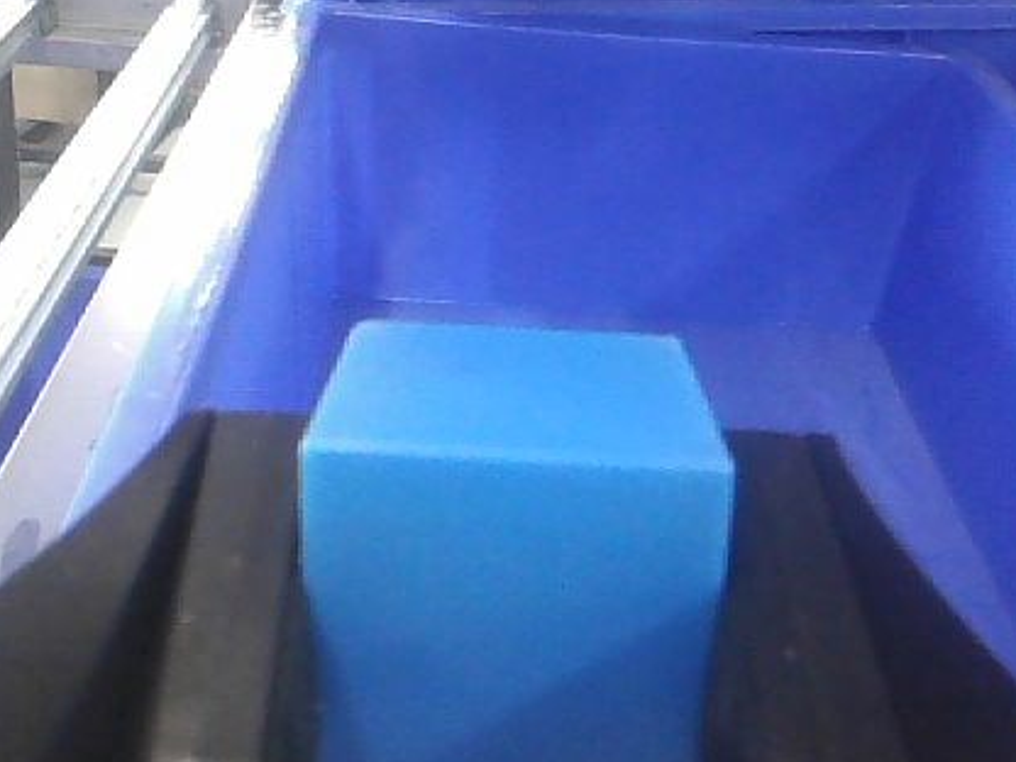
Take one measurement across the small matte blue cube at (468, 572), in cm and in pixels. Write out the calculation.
Actual size ~ 3.3 cm
Endpoints: (303, 562), (718, 589)
Apparent size = sqrt((718 - 303)**2 + (589 - 562)**2) = 416 px
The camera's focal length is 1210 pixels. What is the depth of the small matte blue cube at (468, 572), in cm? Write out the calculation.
Depth = focal length * actual size / apparent size = 1210 * 3.3 / 416 = 9.6 cm
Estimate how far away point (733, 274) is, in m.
0.68
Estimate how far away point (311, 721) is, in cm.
9.7
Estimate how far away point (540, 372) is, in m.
0.11
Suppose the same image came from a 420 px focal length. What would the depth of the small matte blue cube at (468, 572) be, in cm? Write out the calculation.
Depth = focal length * actual size / apparent size = 420 * 3.3 / 416 = 3.3 cm
